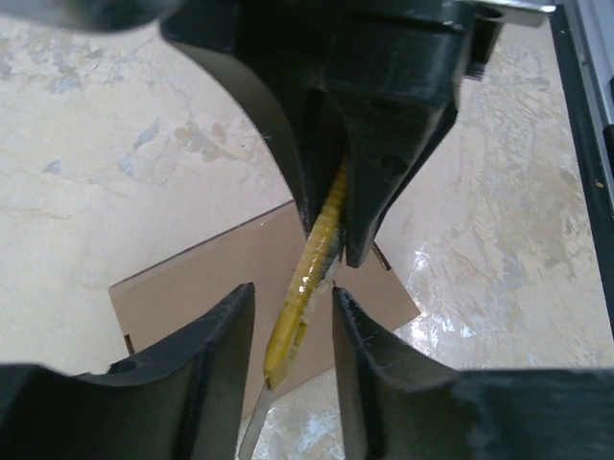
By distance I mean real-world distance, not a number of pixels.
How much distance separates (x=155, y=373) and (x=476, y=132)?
0.41 meters

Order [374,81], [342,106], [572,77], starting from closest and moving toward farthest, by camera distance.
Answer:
[374,81] < [342,106] < [572,77]

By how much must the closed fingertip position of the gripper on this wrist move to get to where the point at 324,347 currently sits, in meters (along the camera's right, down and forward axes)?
(0.016, 0.058, 0.122)

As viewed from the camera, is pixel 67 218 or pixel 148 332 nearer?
pixel 148 332

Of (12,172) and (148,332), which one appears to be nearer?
(148,332)

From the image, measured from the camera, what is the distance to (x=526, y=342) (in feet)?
1.00

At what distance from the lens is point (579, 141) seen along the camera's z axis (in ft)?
1.30

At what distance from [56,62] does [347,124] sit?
47.2 cm

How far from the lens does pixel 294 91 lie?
105mm

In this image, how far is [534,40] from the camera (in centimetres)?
45.5

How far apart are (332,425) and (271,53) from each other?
0.27 metres

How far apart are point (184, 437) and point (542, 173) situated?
41.2cm

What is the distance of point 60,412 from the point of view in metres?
0.04

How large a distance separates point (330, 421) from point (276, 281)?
113 millimetres

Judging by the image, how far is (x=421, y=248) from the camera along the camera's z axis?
13.34 inches

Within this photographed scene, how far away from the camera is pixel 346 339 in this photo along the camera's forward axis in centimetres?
9.4

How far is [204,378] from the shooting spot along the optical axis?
0.08 m

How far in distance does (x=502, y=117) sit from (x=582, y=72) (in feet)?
0.44

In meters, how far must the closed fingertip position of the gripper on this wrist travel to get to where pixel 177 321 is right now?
0.16

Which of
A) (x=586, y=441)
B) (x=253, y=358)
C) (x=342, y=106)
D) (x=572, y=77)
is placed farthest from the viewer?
(x=572, y=77)

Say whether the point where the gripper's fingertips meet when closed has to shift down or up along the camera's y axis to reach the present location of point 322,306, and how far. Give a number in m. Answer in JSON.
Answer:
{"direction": "down", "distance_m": 0.031}

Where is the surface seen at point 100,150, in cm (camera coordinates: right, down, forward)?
(-21.5, -8.3, 37.4)

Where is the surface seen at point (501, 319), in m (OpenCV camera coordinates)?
(0.159, 0.073, 0.314)

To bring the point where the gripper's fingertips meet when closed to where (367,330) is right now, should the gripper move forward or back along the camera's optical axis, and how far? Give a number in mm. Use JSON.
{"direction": "back", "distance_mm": 51}

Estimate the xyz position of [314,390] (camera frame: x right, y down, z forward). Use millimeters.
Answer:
(1, 122, 288)

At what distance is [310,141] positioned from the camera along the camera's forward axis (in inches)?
4.84

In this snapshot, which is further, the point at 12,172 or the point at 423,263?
the point at 12,172
